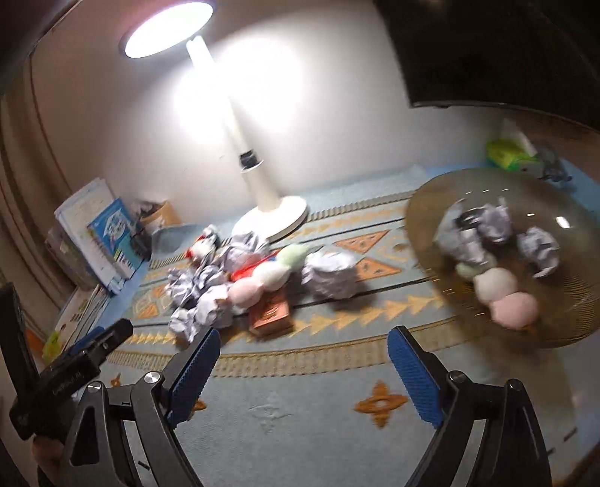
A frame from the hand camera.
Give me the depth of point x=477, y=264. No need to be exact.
Roughly 0.18 m.
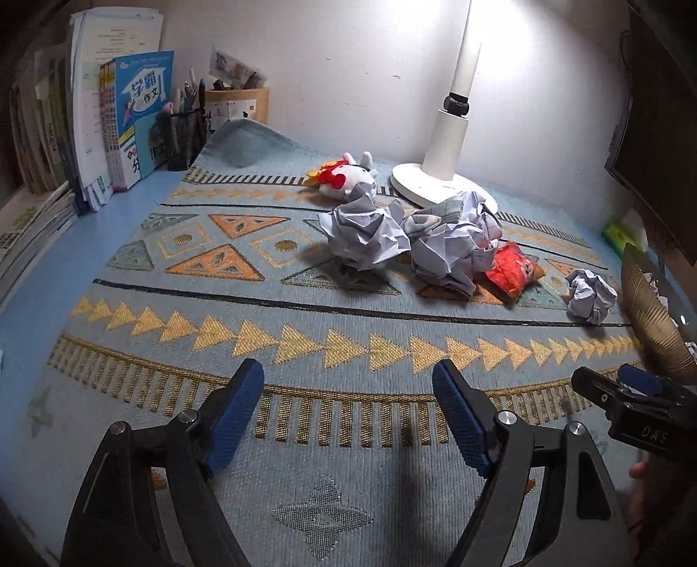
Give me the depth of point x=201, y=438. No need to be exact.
Roughly 0.06 m.
